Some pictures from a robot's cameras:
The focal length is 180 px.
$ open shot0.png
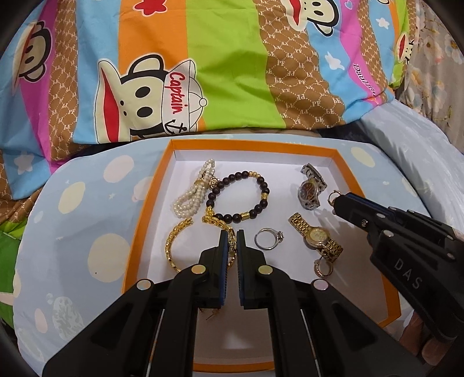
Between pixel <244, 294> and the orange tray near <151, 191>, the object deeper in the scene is the orange tray near <151, 191>.
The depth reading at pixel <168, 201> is 16.9 cm.
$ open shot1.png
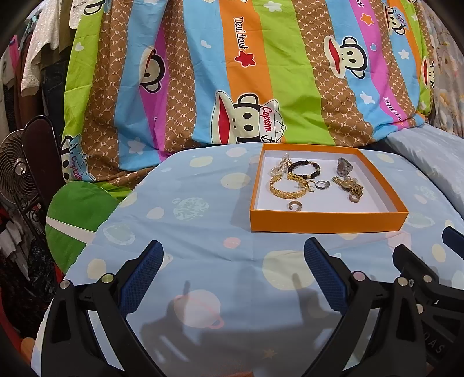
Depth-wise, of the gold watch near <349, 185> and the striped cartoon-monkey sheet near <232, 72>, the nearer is the gold watch.
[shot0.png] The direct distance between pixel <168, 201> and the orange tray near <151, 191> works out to 2.9 cm.
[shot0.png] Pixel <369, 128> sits 28.5 cm from the camera.
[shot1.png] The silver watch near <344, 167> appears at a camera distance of 28.2 cm.
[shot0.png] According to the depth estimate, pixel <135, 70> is 22.3 cm from the camera.
